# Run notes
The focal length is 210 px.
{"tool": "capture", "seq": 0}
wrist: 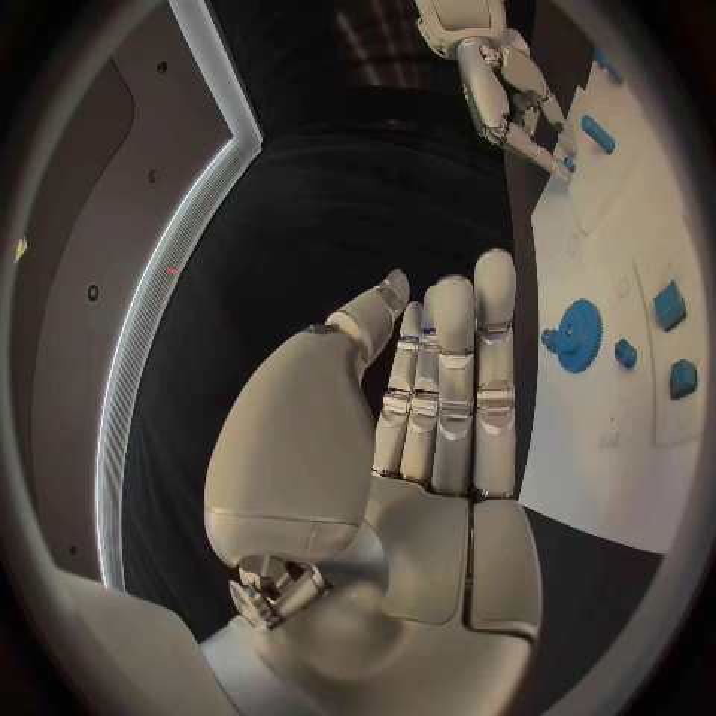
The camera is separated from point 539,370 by 20.2 centimetres.
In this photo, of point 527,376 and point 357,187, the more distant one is point 357,187.
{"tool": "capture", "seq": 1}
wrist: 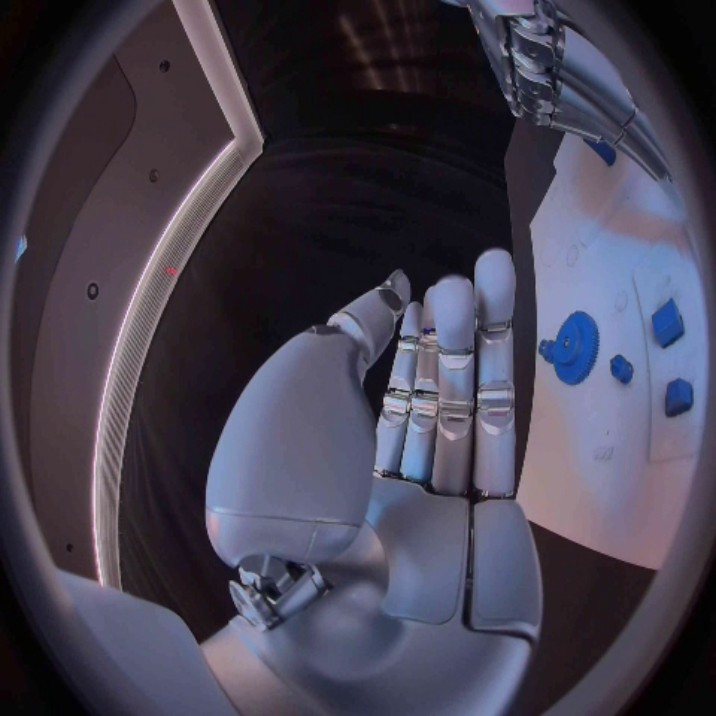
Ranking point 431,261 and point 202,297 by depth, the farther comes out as point 202,297.
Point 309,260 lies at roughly 67.3 centimetres from the camera.
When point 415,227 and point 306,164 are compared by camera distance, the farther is point 306,164.
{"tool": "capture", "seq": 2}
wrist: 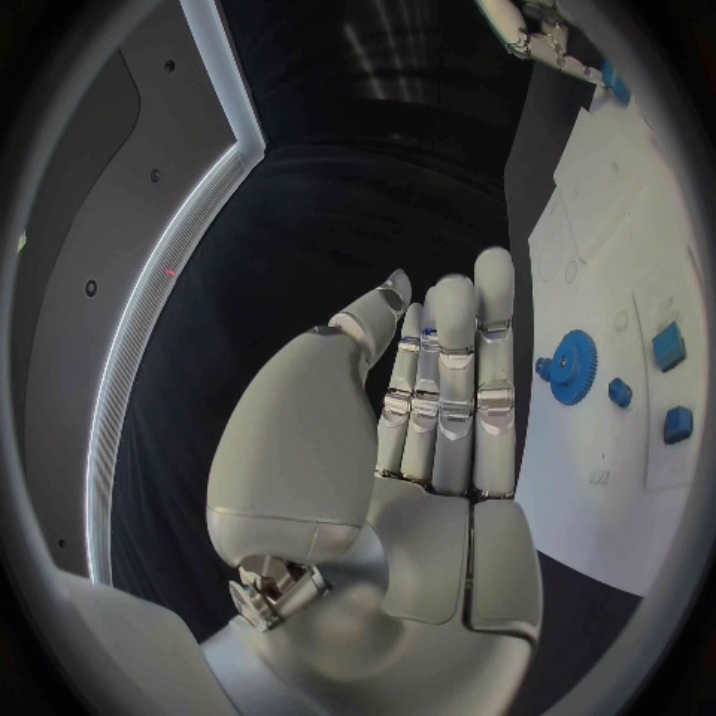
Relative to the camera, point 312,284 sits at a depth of 65.2 centimetres.
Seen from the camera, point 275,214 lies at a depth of 82.2 centimetres.
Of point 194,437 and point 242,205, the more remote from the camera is point 242,205.
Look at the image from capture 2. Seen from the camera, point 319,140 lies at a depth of 94.9 centimetres.
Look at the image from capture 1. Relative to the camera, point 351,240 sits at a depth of 64.9 centimetres.
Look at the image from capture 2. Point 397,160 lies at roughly 74.4 centimetres from the camera.
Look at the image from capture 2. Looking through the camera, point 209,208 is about 96.0 centimetres away.
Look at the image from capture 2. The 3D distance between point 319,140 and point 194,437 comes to 141.4 centimetres.
